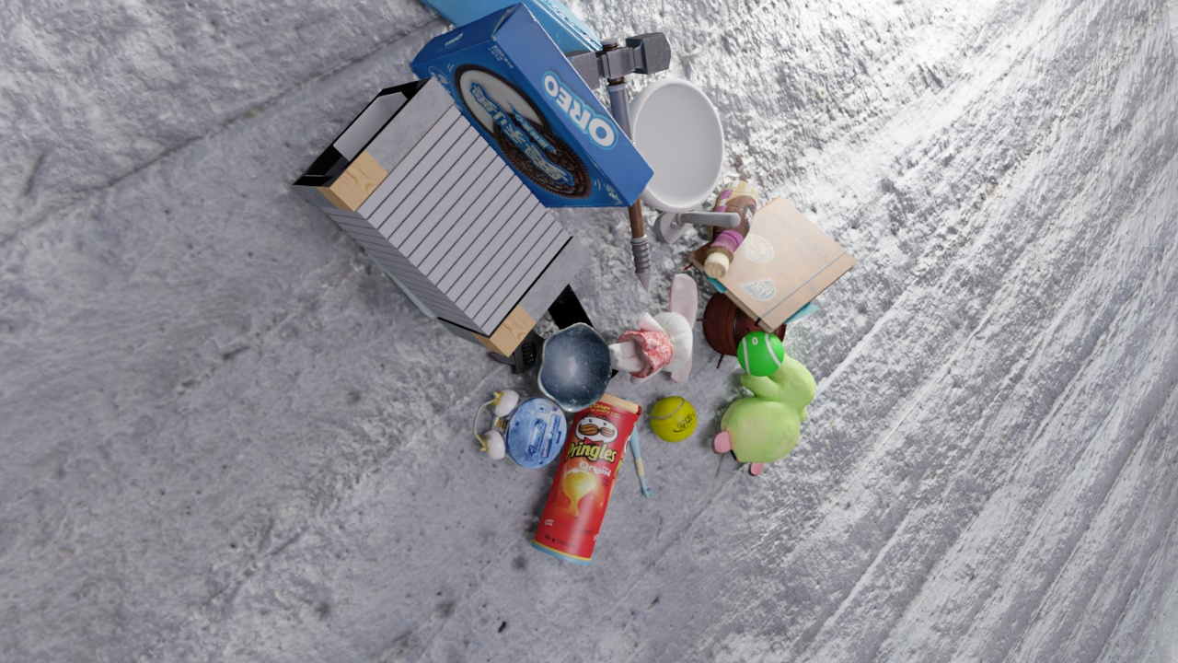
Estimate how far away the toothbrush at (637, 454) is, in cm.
119.4
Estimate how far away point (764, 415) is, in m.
1.250
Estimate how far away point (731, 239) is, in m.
1.177
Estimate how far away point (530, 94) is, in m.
0.911
